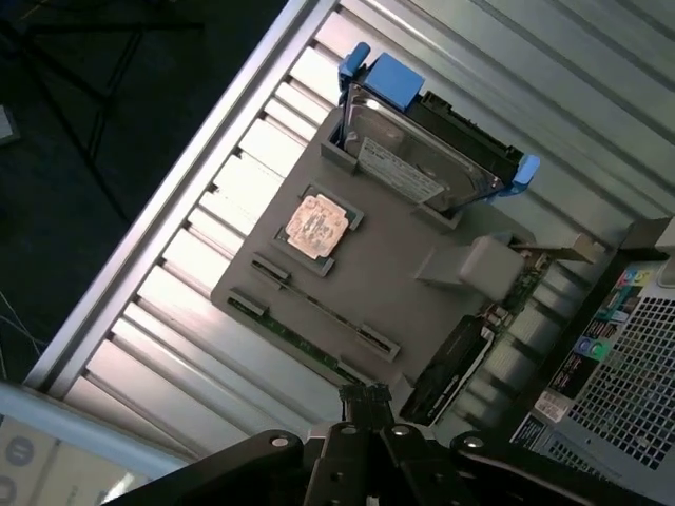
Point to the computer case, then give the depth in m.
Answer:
(622, 370), 0.291 m

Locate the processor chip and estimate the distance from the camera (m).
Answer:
(316,225), 0.351 m

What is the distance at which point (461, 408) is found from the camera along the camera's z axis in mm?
374

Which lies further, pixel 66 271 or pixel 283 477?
pixel 66 271

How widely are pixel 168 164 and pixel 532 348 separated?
1.113 m

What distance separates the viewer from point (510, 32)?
1.237ft

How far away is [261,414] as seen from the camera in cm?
36.9

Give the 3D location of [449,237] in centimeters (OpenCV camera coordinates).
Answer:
(10.0, -1.8, 36.7)

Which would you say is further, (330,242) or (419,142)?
(330,242)

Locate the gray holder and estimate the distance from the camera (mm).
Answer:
(391, 263), 364 mm

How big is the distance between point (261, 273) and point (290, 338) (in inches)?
2.33

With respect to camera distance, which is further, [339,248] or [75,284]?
[75,284]

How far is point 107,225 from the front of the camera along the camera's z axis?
3.933ft

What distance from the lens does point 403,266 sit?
0.365 meters

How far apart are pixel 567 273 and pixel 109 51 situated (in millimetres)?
1333

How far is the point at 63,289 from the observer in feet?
3.938

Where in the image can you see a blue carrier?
(396,79)

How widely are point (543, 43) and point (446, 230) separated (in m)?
0.203

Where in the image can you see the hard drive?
(418, 157)

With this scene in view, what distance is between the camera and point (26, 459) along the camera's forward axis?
33.8 centimetres

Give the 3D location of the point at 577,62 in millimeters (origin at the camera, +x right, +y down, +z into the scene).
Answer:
(222, -180, 377)

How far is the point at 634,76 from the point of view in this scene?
377 millimetres

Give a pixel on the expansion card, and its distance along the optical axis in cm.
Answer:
(449,364), 30.1 cm
